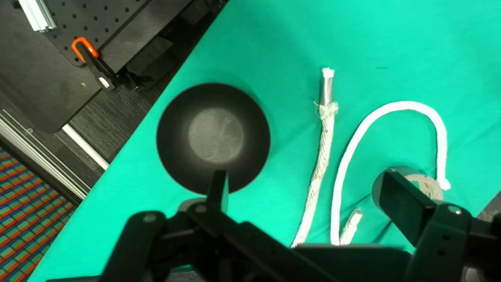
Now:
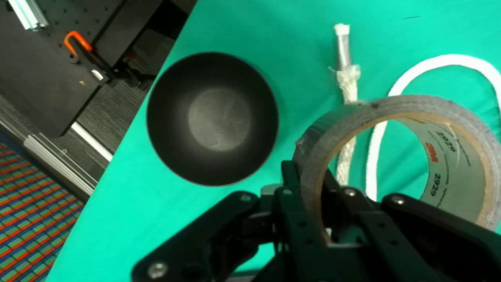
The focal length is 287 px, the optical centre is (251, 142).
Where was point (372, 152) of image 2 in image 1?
[341, 174]
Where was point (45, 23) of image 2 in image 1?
[53, 26]
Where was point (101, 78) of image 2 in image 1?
[107, 86]
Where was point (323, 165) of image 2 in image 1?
moved
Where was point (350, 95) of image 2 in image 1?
[328, 126]
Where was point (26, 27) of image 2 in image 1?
[34, 28]
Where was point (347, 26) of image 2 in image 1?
[333, 71]
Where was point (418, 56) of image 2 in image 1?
[385, 100]
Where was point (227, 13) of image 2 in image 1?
[232, 43]
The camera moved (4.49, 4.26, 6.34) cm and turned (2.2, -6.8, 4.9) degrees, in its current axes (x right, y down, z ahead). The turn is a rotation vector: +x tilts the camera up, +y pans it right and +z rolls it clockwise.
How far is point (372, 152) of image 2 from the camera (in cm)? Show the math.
Match in image 1: (341, 174)
Lens distortion: small
Without the rotation = (341, 174) rotated by (-2.2, 6.8, -4.9) degrees = (384, 177)
Shift in y = 177 - 152 = 25 px
Pixels from centre = 177 - 142 = 35 px
Depth = (focal length × move down - pixels from centre × move ahead) / shift = (287 × 4.26 - 35 × 6.34) / 25 = (1222.62 - 221.9) / 25 = 1000.72 / 25 = 40.0 cm
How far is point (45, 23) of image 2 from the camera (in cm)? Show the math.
Match in image 1: (53, 26)
Lens distortion: small
Without the rotation = (53, 26) rotated by (-2.2, 6.8, -4.9) degrees = (94, 61)
Shift in x = 94 - 45 = 49 px
Pixels from centre = 94 - 251 = -157 px
Depth = (focal length × move right - pixels from centre × move ahead) / shift = (287 × 4.49 - (-157) × 6.34) / 49 = (1288.63 - (-995.38)) / 49 = 2284.01 / 49 = 46.6 cm
